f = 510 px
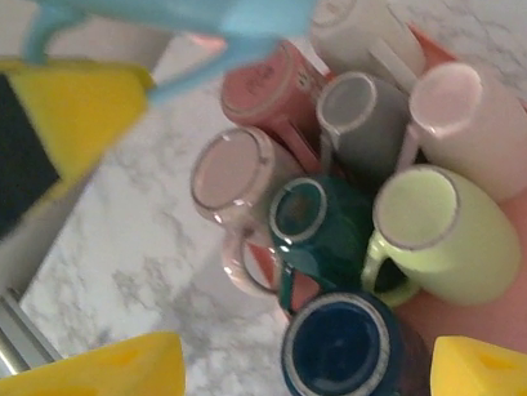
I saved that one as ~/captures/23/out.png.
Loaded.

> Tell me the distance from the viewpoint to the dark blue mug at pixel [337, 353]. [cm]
~32.5 cm
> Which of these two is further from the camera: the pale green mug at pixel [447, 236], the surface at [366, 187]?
the surface at [366, 187]
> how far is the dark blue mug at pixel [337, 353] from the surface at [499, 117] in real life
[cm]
~18.5 cm
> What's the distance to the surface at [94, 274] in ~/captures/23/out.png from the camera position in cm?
~67.1 cm
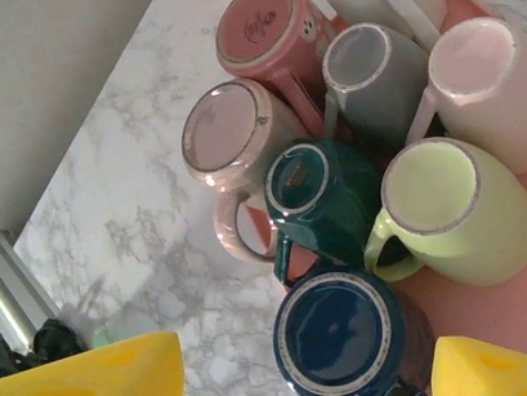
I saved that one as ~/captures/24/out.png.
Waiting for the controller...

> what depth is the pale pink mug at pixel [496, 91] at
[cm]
~26.9 cm
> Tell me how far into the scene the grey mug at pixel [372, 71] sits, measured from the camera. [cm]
~32.3 cm
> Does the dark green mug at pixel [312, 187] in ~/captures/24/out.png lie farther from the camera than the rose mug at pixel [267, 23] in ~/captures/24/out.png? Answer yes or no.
no
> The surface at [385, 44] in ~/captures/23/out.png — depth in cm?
~41.3 cm
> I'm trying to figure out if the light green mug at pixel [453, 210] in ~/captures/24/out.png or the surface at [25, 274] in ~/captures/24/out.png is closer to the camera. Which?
the light green mug at pixel [453, 210] in ~/captures/24/out.png
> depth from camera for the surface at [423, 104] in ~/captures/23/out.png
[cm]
~33.7 cm
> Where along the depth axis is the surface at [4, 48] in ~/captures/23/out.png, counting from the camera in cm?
~67.8 cm
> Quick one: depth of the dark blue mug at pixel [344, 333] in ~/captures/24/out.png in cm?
~29.9 cm
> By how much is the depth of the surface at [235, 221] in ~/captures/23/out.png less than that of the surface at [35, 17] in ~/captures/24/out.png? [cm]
26.8 cm
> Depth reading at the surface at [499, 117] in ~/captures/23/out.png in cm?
~31.9 cm
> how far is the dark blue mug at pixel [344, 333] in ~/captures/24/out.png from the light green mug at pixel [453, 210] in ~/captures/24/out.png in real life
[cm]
~9.6 cm
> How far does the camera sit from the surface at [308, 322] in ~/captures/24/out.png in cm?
~31.2 cm
